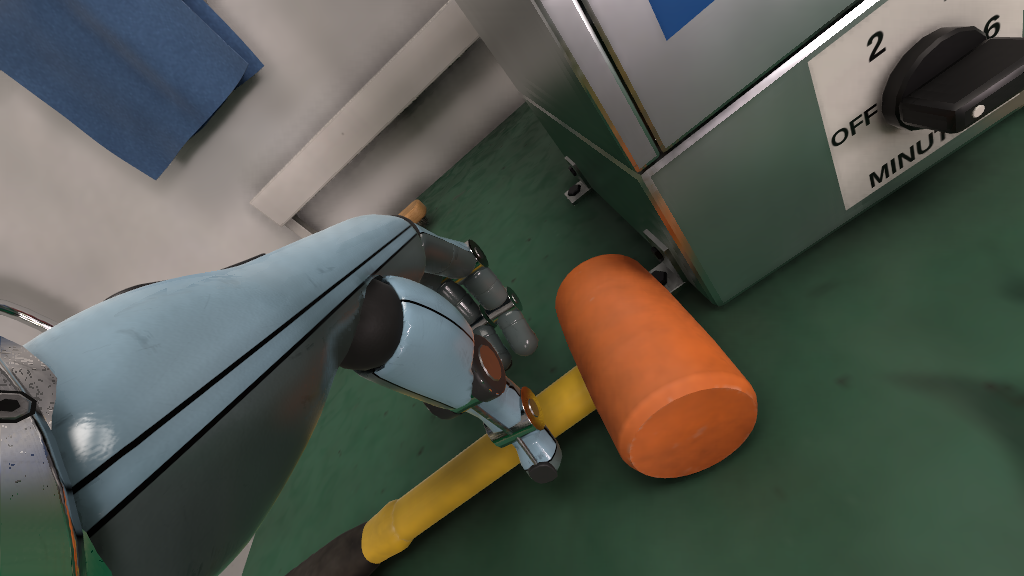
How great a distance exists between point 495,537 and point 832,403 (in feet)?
0.546

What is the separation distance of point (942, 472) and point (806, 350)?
57 mm

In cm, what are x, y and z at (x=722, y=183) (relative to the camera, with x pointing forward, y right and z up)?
(17.2, 8.8, 4.4)

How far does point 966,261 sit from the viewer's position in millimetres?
159

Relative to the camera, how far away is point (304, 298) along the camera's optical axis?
0.080 m

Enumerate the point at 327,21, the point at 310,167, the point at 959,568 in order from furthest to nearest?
1. the point at 310,167
2. the point at 327,21
3. the point at 959,568

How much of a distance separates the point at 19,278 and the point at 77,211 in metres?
0.179

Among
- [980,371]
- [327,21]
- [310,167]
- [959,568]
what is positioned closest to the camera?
[959,568]

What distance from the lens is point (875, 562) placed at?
12.5 centimetres

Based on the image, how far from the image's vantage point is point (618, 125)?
151 mm

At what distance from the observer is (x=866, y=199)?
0.190 m

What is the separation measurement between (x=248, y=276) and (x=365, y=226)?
5.1 cm

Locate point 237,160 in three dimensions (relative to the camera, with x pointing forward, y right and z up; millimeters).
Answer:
(659, -442, 205)

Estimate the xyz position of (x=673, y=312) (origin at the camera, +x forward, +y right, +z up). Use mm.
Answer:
(172, 68, -10)

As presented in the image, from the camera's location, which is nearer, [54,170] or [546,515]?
[546,515]

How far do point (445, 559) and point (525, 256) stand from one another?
0.771 feet

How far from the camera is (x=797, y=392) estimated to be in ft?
0.548

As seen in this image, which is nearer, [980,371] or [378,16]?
[980,371]

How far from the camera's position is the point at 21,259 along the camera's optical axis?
2.227ft

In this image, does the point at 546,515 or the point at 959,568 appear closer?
the point at 959,568

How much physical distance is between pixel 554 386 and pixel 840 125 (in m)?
0.166

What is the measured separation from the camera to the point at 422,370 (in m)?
0.113

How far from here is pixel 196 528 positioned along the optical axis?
0.052 metres
